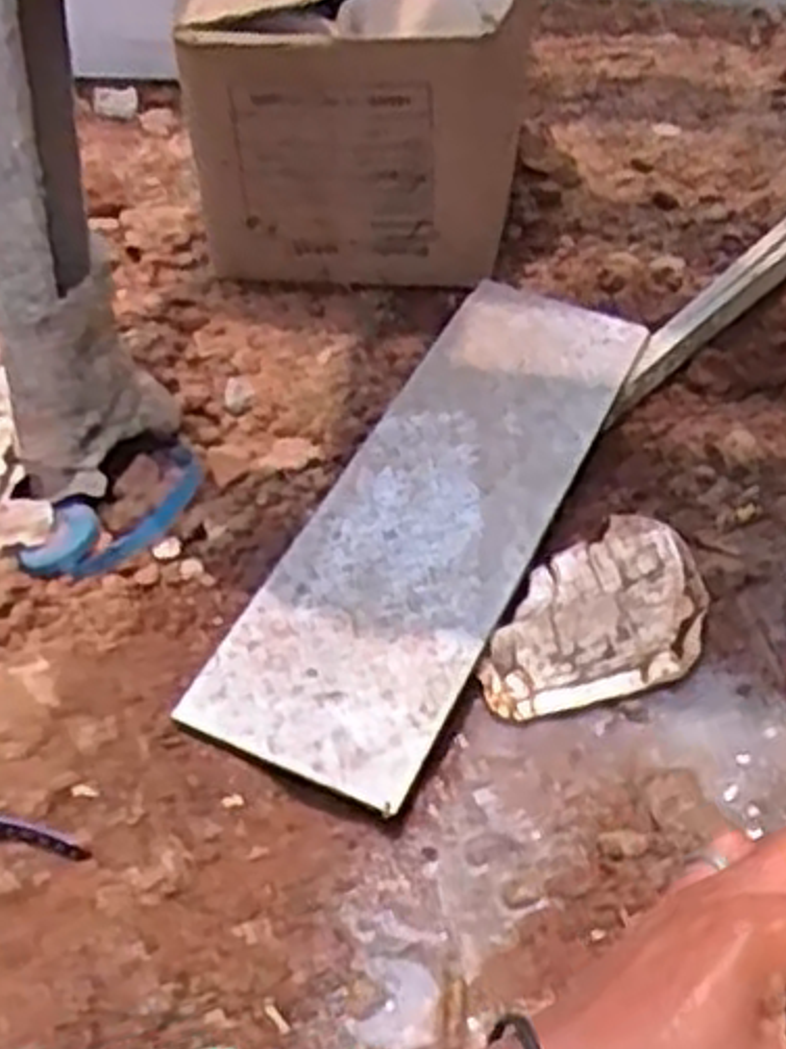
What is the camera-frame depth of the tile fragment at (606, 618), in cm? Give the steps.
Edges: (485, 652), (701, 652)
True span across the view ≈ 13.7 cm
Span in the image = 701 - 485 = 216 px
Focal length ≈ 1370 px
Depth = focal length × true span / span in the image = 1370 × 13.7 / 216 = 86.9 cm
